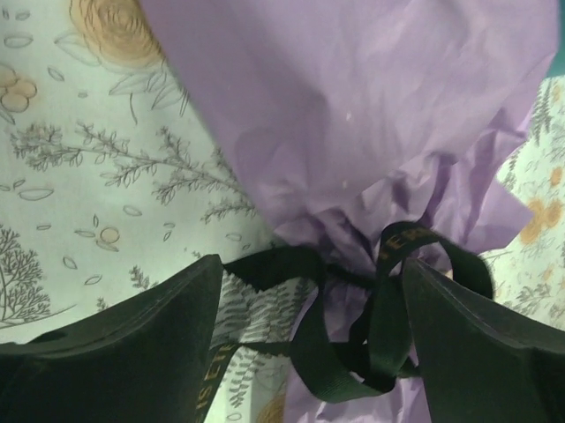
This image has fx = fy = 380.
Less than 60 millimeters from the camera: is that where the point at <247, 60> is? Reply YES or NO.
NO
The point at <426, 33> and the point at <104, 389>: distance?
127 millimeters
hey which is further back, the point at <154, 60> or the point at <104, 389>
the point at <154, 60>
Check whether the point at <275, 317> lies at a greater depth than the point at <104, 119>. Reply YES or NO.
YES
For this photo, is the point at <426, 33> or the point at <7, 113> closer to the camera?
the point at <426, 33>
